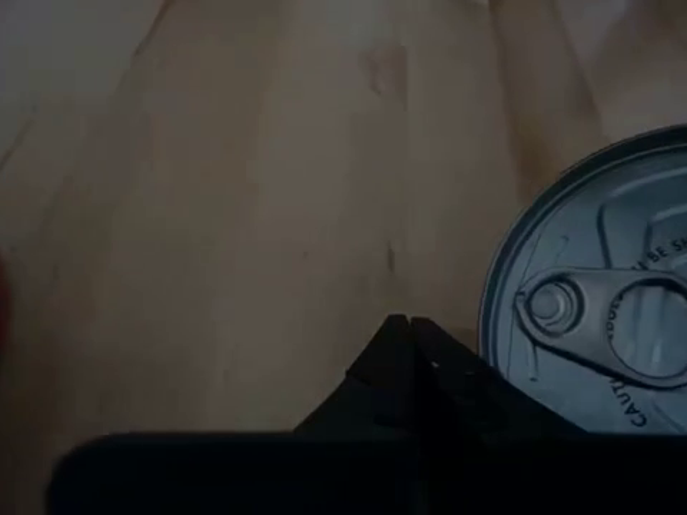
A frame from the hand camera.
<question>Hey, which is nearer the camera, the surface at (x=517, y=361) or the surface at (x=288, y=186)?</question>
<answer>the surface at (x=517, y=361)</answer>
<question>Say the depth of the surface at (x=100, y=89). [inches] Roughly is fine. Don't use digits.</question>
<answer>six inches</answer>
<question>Depth to the surface at (x=679, y=344), please. [inches] Roughly is fine. Don't use digits.</question>
<answer>four inches</answer>
<question>Judge whether the surface at (x=341, y=283) lies more than 10 inches away from the camera.</question>
<answer>no</answer>
<question>I want the depth gap: how far behind the surface at (x=15, y=102) is the surface at (x=451, y=36)? [inches] Roughly is fine. Don't use digits.</question>
<answer>three inches</answer>
<question>Checking: how far is the surface at (x=15, y=102) from the surface at (x=679, y=344)? [inches] Roughly is fine. Don't use digits.</question>
<answer>seven inches</answer>
<question>Any idea how far the surface at (x=288, y=186) is from the surface at (x=451, y=36)? [inches] Roughly is fine. Don't use digits.</question>
<answer>five inches</answer>
